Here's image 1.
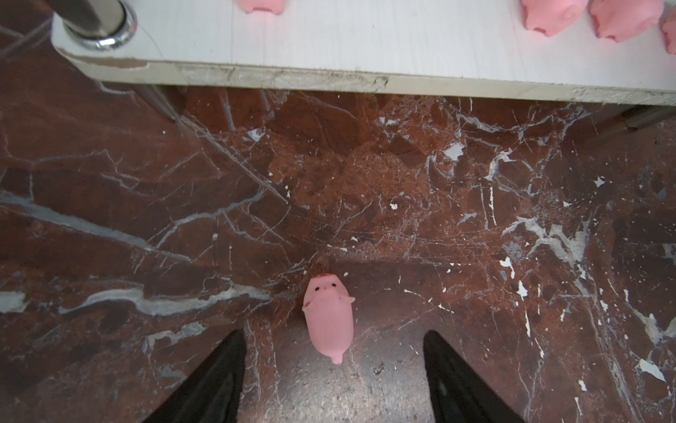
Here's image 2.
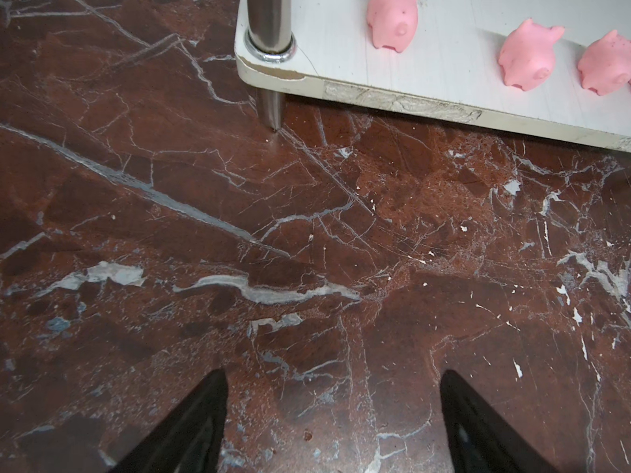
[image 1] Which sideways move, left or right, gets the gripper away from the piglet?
left
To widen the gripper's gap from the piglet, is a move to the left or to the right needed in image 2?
left
